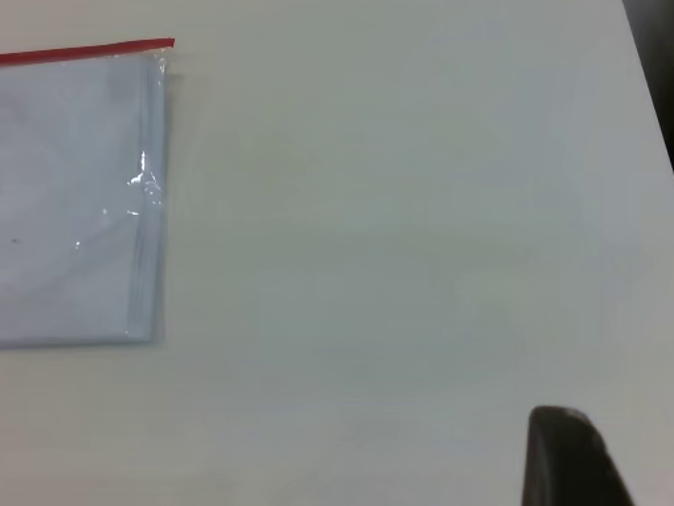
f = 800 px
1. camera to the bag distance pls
555 mm
